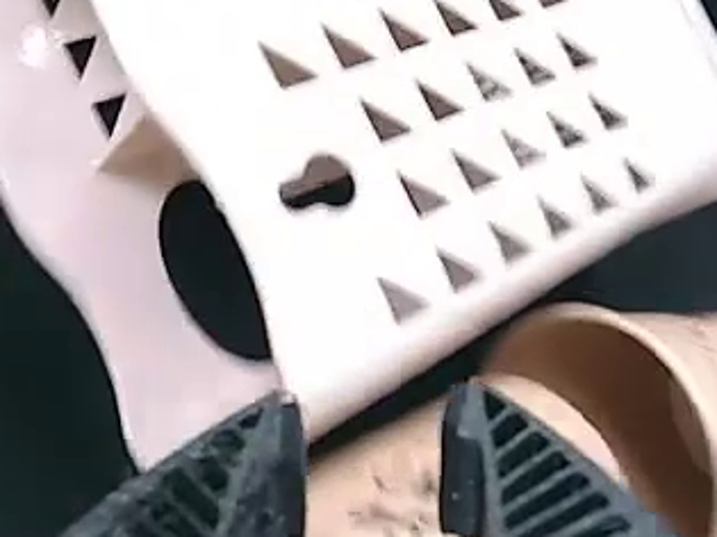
Looking at this photo, what's the depth of the surface at (431, 201) in centimetres? Leave out the unit.

18.9

What's the camera's distance to the surface at (499, 344) in centimetres? Leave out the unit.

27.9

how far away is the surface at (492, 60) from the camera in this shot
Answer in centimetres. Leave out the unit.

20.7

Is the surface at (592, 35) at less than 40 cm from the camera?

Yep

Please report the distance between the lens and the surface at (408, 230). Answer in centimetres. Leave out the unit.

18.4

